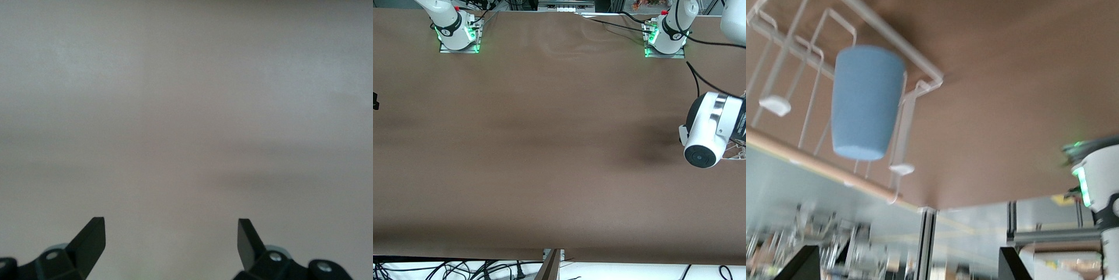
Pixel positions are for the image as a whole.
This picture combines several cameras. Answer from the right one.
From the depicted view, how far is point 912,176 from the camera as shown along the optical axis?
2.587 feet

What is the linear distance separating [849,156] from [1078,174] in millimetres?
499

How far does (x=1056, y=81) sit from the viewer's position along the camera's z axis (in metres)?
0.416

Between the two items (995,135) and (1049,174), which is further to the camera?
(1049,174)

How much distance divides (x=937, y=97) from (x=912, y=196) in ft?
1.711

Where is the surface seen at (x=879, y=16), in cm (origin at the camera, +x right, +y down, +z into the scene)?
(-6.2, -14.4, 35.0)

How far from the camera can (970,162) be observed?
671 mm

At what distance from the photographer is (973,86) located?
1.458ft

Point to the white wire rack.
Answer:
(880, 24)

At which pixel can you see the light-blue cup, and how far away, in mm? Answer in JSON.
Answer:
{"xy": [865, 103], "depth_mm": 314}

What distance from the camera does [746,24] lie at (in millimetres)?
378

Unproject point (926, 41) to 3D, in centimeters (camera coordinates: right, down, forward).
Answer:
(-0.8, -12.3, 37.7)

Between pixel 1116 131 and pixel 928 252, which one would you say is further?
pixel 928 252

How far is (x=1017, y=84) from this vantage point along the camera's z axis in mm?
431

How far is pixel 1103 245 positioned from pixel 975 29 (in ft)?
1.443

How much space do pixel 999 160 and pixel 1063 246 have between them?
89.8cm

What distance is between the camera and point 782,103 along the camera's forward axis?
246 millimetres

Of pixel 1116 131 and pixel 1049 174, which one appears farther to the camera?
pixel 1049 174

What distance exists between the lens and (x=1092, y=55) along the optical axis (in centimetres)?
36.9
